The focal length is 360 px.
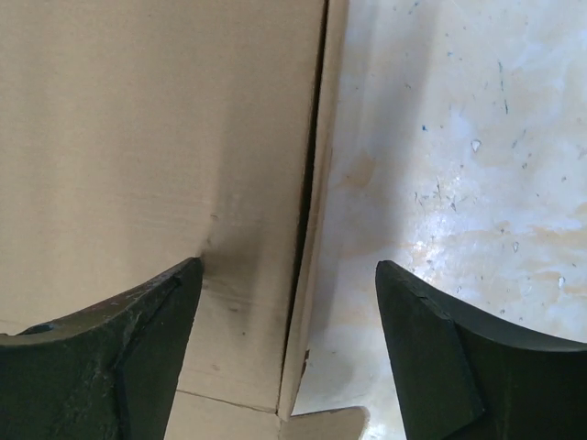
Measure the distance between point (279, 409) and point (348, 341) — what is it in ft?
0.193

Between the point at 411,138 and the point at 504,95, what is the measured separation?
0.046m

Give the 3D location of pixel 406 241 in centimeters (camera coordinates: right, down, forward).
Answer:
(6.1, 1.0, 19.2)

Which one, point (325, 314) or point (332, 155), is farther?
point (325, 314)

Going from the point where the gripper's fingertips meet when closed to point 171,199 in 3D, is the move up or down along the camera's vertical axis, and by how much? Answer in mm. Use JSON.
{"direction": "up", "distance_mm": 30}

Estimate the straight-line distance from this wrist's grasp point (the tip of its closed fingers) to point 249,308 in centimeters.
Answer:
2.6

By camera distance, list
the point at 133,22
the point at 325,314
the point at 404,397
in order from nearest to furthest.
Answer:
the point at 404,397
the point at 133,22
the point at 325,314

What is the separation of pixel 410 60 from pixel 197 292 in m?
0.146

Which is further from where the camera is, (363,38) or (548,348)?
(363,38)

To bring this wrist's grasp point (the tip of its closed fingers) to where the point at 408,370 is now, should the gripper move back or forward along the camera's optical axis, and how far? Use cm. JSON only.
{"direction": "back", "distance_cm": 4.0}

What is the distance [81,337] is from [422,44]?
180mm

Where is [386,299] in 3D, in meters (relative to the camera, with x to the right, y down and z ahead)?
(0.035, 0.029, 0.134)

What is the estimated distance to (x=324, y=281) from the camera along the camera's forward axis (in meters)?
0.205

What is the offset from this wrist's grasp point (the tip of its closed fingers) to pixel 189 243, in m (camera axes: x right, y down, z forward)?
(-0.042, -0.011, 0.008)

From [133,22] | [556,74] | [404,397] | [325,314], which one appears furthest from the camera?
[325,314]

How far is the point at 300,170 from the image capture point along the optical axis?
146 millimetres

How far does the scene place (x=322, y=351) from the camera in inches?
8.46

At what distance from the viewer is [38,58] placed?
0.149 m

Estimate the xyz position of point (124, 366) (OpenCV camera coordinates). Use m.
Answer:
(-0.039, 0.033, 0.083)

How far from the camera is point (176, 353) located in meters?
0.122

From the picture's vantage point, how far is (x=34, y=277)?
0.168 metres

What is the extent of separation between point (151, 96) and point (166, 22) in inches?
1.15

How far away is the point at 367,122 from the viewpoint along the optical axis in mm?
182

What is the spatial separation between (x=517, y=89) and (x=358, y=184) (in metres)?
0.086

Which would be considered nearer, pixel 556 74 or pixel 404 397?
pixel 404 397

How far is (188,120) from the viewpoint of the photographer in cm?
14.7

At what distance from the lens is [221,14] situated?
0.139 metres
